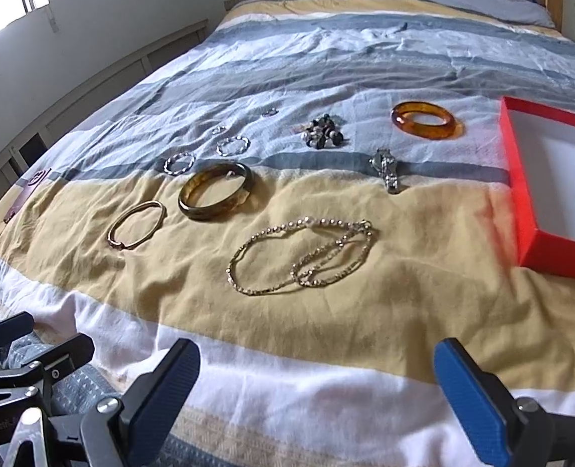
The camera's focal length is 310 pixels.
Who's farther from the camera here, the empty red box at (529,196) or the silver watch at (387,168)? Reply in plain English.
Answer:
Given the empty red box at (529,196) and the silver watch at (387,168), the farther one from the lens is the silver watch.
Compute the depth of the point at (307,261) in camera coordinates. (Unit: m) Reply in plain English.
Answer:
The point at (307,261) is at a depth of 0.202 m.
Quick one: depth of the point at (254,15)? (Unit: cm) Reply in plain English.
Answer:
The estimated depth of the point at (254,15) from the camera is 120.8 cm.
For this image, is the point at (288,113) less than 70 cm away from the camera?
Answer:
yep
